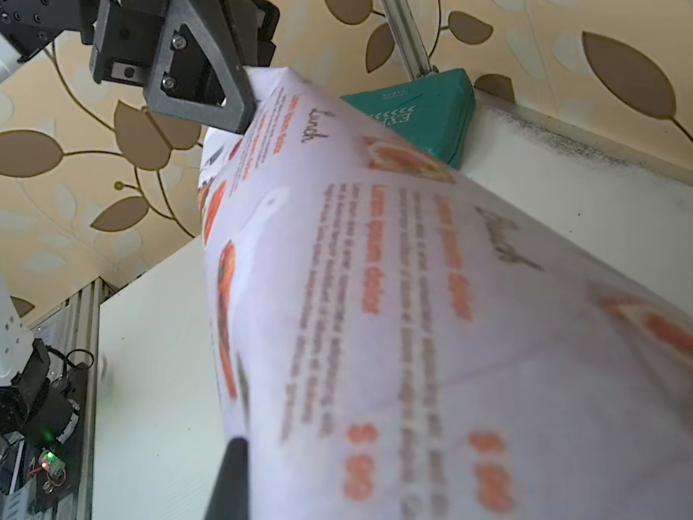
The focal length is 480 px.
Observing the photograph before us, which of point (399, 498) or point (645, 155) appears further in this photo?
point (645, 155)

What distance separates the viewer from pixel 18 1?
0.281m

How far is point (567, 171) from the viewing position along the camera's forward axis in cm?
59.9

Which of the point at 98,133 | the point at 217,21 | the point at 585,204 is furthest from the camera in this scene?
the point at 98,133

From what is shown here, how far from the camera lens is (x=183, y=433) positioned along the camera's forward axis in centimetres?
57.4

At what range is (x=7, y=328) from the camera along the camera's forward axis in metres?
0.547

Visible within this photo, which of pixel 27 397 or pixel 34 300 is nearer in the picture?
pixel 27 397

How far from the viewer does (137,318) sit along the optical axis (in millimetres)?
750

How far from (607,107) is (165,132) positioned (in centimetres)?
65.0

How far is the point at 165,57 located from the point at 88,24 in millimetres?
115

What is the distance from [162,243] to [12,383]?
1.321 ft

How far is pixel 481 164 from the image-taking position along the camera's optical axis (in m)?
0.664

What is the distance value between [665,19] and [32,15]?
20.53 inches

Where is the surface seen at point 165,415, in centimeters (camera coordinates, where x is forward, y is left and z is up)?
(59.9, 22.8, -17.9)

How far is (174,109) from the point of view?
9.35 inches

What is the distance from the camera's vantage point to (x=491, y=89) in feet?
2.393

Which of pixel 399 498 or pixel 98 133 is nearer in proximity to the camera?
pixel 399 498

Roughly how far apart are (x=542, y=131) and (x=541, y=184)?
0.091 meters

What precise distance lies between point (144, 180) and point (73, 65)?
0.752ft

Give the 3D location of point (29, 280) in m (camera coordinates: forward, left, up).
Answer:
(0.855, 0.616, -0.041)

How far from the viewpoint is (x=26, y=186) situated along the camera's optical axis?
0.760m

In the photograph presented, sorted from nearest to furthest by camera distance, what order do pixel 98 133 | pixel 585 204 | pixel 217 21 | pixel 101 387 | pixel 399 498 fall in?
1. pixel 399 498
2. pixel 217 21
3. pixel 585 204
4. pixel 101 387
5. pixel 98 133

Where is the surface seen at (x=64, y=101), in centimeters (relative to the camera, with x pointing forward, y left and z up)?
(71.3, 47.2, 24.6)
